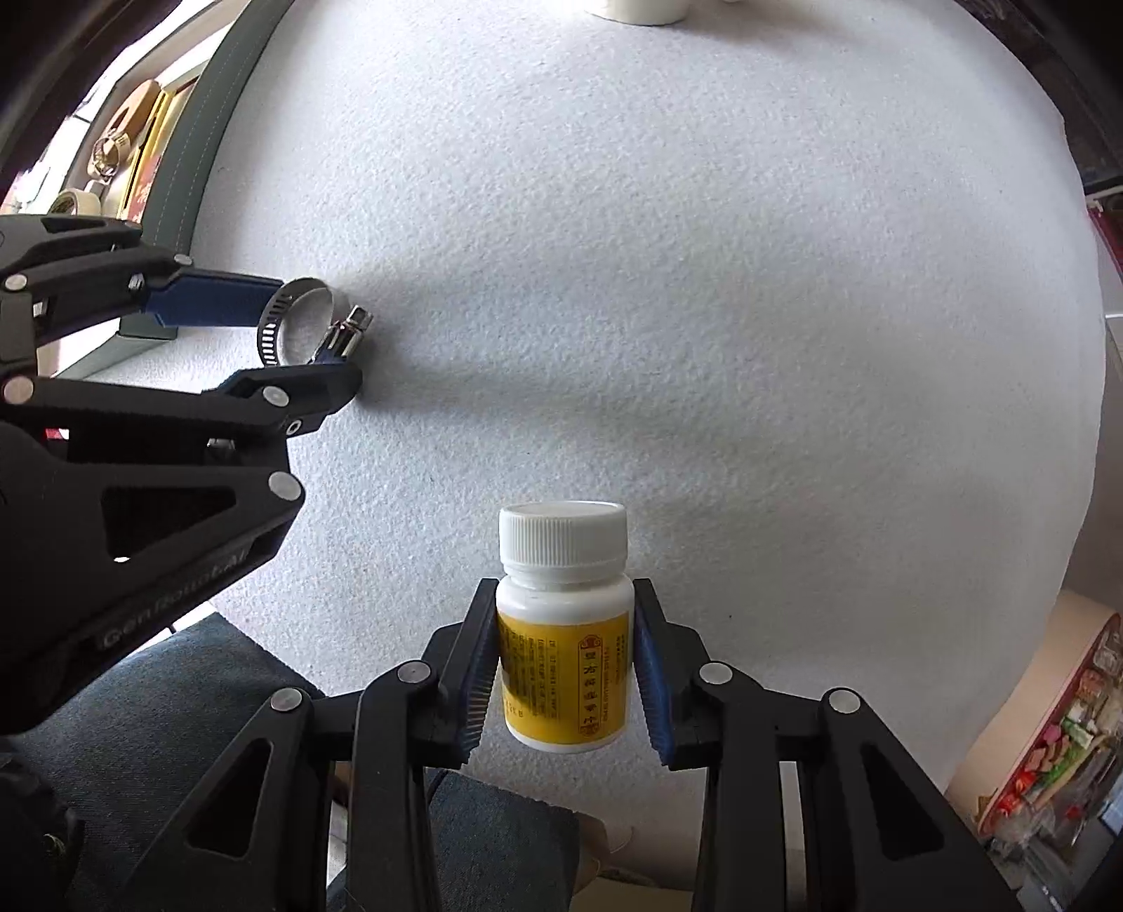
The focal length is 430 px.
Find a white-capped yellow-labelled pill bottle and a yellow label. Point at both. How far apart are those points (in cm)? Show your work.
White-capped yellow-labelled pill bottle: at (567, 596), depth ≈ 9.2 cm
Yellow label: at (563, 675), depth ≈ 9.0 cm
Difference in the image plane ≈ 1.8 cm
Depth difference = 9.2 - 9.0 = 0.2 cm
Total distance = √(difference in the image plane² + depth difference²) = √(1.8² + 0.2²) = 1.8 cm
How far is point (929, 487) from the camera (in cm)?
12.8
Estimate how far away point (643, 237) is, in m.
0.12
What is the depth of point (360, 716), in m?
0.06
